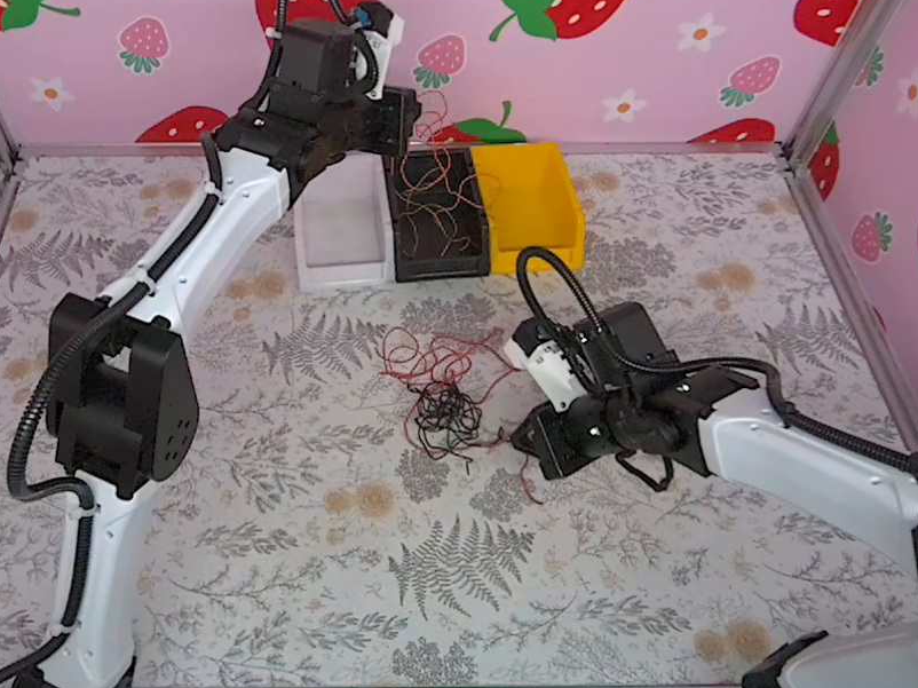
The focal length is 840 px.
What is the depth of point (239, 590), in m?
0.84
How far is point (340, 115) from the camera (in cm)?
78.3
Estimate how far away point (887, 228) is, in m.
1.07
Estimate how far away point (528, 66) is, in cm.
116.4
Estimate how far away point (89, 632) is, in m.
0.63
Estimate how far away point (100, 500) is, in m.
0.60
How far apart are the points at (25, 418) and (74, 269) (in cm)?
66.3
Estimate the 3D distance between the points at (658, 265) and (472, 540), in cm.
45.7
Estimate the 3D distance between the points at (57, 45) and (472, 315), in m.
0.65
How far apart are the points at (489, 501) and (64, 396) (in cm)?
50.8
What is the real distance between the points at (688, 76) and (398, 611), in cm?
81.4
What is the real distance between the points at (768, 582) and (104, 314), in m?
0.72
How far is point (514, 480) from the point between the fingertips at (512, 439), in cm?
6.2
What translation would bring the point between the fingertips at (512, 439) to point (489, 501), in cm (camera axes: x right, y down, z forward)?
-2.2, 7.2, 1.7
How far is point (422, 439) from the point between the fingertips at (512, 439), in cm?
10.8
